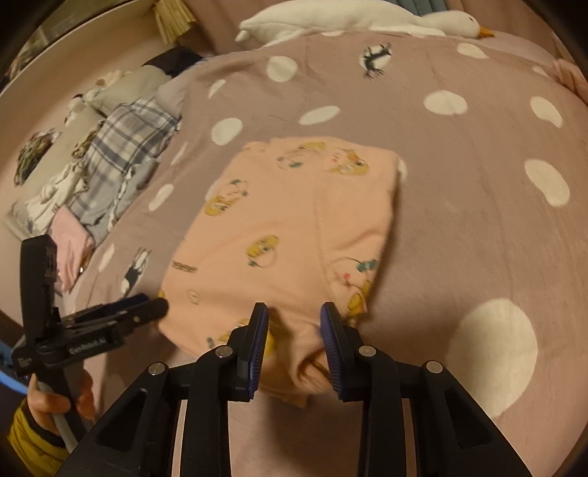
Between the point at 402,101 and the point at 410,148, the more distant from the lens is the point at 402,101.
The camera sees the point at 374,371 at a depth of 0.066 meters.
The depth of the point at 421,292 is 0.117 meters.
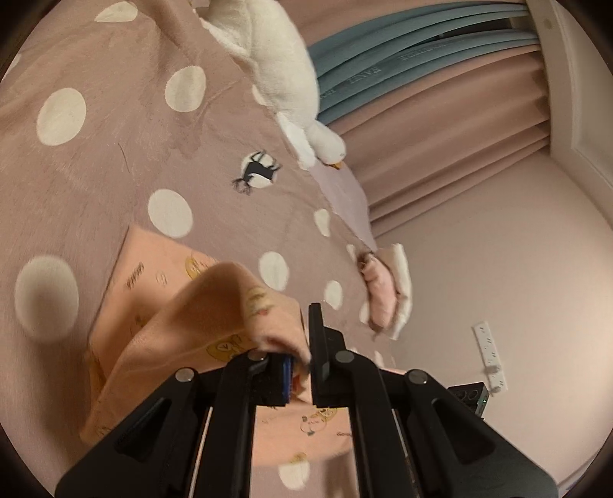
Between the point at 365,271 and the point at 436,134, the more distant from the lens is the point at 436,134.
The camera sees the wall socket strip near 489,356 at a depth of 0.846 meters.
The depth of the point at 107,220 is 0.172 meters.
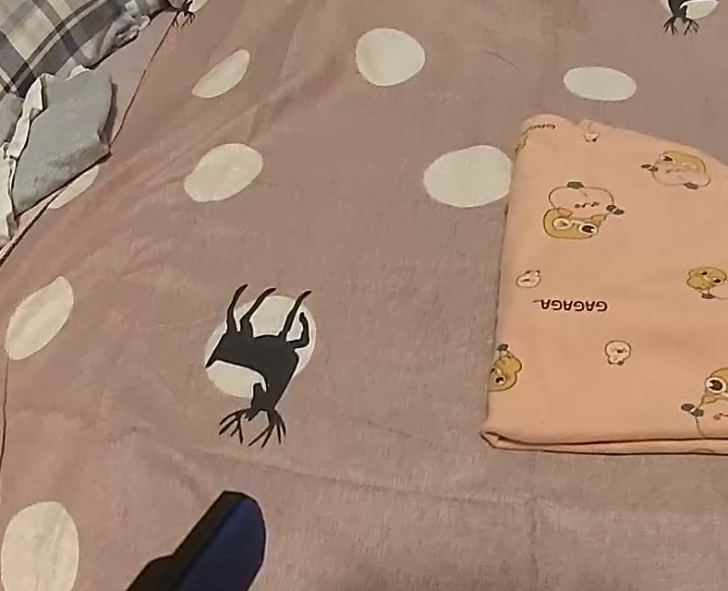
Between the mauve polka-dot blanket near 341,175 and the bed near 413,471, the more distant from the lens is the mauve polka-dot blanket.
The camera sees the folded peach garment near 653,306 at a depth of 0.260 meters.
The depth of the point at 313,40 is 0.497 meters.
